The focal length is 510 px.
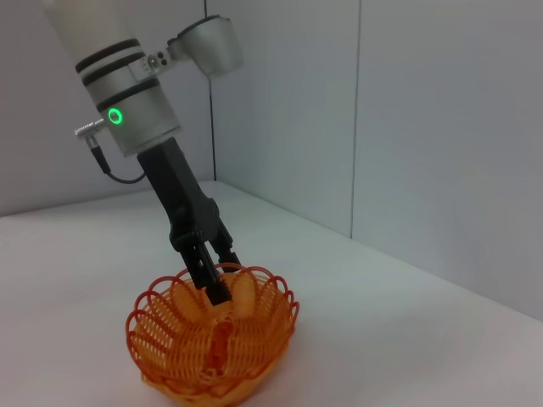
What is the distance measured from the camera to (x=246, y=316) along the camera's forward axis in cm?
42.6

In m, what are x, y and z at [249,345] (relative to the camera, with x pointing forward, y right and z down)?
(0.402, -0.022, 0.110)

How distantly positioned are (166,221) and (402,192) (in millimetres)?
351

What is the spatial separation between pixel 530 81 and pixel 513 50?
31mm

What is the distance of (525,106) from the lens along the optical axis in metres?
0.443

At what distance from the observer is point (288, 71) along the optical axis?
2.342 feet

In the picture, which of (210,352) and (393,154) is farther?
(393,154)

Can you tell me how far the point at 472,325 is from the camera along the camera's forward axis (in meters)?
0.467

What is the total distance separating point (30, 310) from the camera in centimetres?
50.9

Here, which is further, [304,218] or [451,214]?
[304,218]

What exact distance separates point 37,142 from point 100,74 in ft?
1.645

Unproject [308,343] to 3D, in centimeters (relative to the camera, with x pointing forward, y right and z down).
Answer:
(44.2, 2.7, 12.0)

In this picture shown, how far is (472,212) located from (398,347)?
164mm

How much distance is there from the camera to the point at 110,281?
56.7 centimetres

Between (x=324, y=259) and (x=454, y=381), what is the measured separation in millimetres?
245

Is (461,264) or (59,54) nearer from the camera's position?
(461,264)

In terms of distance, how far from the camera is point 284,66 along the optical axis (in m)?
0.719

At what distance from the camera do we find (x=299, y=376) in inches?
15.78

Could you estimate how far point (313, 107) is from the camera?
2.240ft

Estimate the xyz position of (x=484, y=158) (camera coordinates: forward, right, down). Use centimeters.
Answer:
(48.7, 19.4, -4.4)

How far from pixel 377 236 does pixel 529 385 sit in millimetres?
274

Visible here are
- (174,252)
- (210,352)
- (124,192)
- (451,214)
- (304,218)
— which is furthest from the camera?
(124,192)

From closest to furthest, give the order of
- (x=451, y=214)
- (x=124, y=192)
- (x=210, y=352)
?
1. (x=210, y=352)
2. (x=451, y=214)
3. (x=124, y=192)
